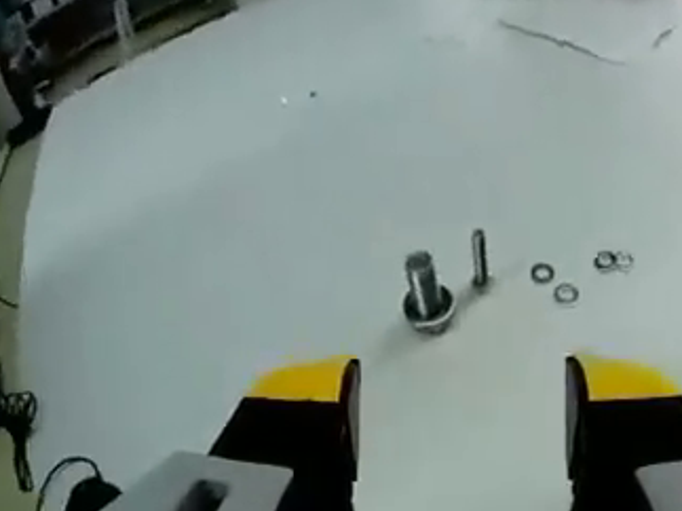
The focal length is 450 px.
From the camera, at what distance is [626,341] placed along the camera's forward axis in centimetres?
26.6

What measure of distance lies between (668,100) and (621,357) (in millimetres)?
355

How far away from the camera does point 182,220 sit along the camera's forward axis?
0.49 metres

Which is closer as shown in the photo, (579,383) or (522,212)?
(579,383)

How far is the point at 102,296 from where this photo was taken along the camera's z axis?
1.448 feet

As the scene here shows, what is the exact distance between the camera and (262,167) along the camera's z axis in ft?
1.67

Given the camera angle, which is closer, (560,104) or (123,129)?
(560,104)

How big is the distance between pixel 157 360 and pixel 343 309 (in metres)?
0.18

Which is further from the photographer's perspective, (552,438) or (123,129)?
(123,129)

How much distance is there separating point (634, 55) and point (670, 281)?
39.7cm

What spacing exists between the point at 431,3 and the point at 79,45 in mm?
4670

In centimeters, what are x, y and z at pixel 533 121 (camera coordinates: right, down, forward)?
(21.0, -14.6, 44.2)

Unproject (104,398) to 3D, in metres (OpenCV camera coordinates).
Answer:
(-0.224, 0.139, 0.357)

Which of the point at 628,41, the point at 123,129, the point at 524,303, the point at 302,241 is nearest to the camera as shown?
the point at 524,303

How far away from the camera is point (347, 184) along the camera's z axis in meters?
0.45

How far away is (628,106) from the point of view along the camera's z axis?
0.41 meters

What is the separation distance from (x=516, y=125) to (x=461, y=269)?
0.20 metres

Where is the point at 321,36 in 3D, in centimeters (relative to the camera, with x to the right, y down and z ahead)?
(-4.8, -38.2, 72.9)

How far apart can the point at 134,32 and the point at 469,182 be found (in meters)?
3.81

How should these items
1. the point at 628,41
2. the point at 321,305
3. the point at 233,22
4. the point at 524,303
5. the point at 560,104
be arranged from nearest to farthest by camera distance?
1. the point at 524,303
2. the point at 321,305
3. the point at 560,104
4. the point at 628,41
5. the point at 233,22

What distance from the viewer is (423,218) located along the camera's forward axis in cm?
39.5

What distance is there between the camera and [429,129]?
1.561 feet

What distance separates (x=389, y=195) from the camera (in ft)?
1.40
